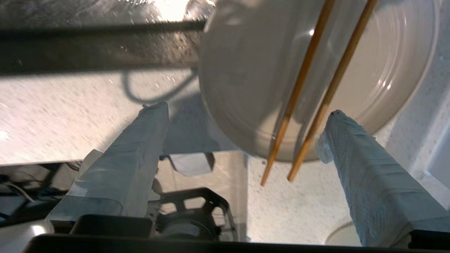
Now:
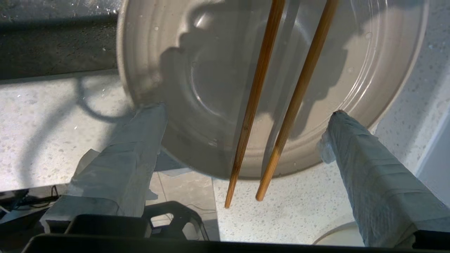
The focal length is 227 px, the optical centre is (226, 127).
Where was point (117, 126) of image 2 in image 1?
[178, 110]
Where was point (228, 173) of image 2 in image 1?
[266, 156]
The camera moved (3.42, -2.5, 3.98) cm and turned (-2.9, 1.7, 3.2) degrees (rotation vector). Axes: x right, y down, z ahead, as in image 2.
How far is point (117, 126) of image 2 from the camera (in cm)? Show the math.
In image 1: (178, 110)
Lens distortion: small
With the camera's turn undone = (178, 110) rotated by (2.9, -1.7, -3.2) degrees = (169, 101)
Shift in x = 169 − 117 = 52 px
Pixels from centre = 169 − 226 = -57 px
Depth = (focal length × move right − pixels from centre × move ahead) / shift = (227 × 3.42 − (-57) × 3.98) / 52 = (776.34 − (-226.86)) / 52 = 1003.2 / 52 = 19.3 cm
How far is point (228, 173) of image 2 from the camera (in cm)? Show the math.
In image 1: (266, 156)
Lens distortion: small
With the camera's turn undone = (266, 156) rotated by (2.9, -1.7, -3.2) degrees = (260, 142)
Shift in x = 260 − 228 = 32 px
Pixels from centre = 260 − 226 = 34 px
Depth = (focal length × move right − pixels from centre × move ahead) / shift = (227 × 3.42 − 34 × 3.98) / 32 = (776.34 − 135.32) / 32 = 641.02 / 32 = 20.0 cm
